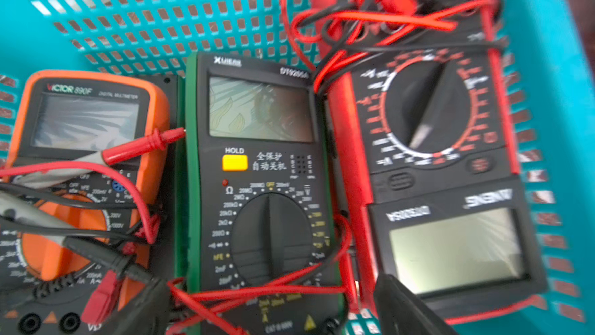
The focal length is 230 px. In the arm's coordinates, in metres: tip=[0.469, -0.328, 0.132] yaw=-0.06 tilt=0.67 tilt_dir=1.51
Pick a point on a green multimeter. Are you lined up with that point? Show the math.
Green multimeter: at (262, 172)
Spot straight below the gripper: (272, 272)
Gap right in the picture ≈ -0.006 m
Gap up in the picture ≈ 0.047 m
Picture right, in the arm's axes = (cos(yaw), sin(yaw)) = (cos(-0.06), sin(-0.06)) = (0.998, -0.060)
Picture up, in the arm's axes = (-sin(yaw), cos(yaw)) = (0.060, 0.998)
Move = gap right × picture right + gap up × picture up = -0.006 × (0.998, -0.060) + 0.047 × (0.060, 0.998) = (-0.003, 0.047) m
Target = tip + move = (0.469, -0.328) + (-0.003, 0.047) = (0.466, -0.281) m
Distance to move = √((-0.003)² + 0.047²) = 0.047 m
Lined up (within 0.02 m)? 0.047 ≥ 0.02, so no
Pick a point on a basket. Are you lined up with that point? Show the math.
Basket: at (167, 19)
Spot straight below the gripper: (272, 272)
Gap right in the picture ≈ -0.075 m
Gap up in the picture ≈ 0.154 m
Picture right, in the arm's axes = (cos(yaw), sin(yaw)) = (cos(-0.06), sin(-0.06)) = (0.998, -0.060)
Picture up, in the arm's axes = (-sin(yaw), cos(yaw)) = (0.060, 0.998)
Move = gap right × picture right + gap up × picture up = -0.075 × (0.998, -0.060) + 0.154 × (0.060, 0.998) = (-0.066, 0.158) m
Target = tip + move = (0.469, -0.328) + (-0.066, 0.158) = (0.403, -0.170) m
Distance to move = √((-0.066)² + 0.158²) = 0.171 m
Lined up (within 0.02 m)? 0.171 ≥ 0.02, so no
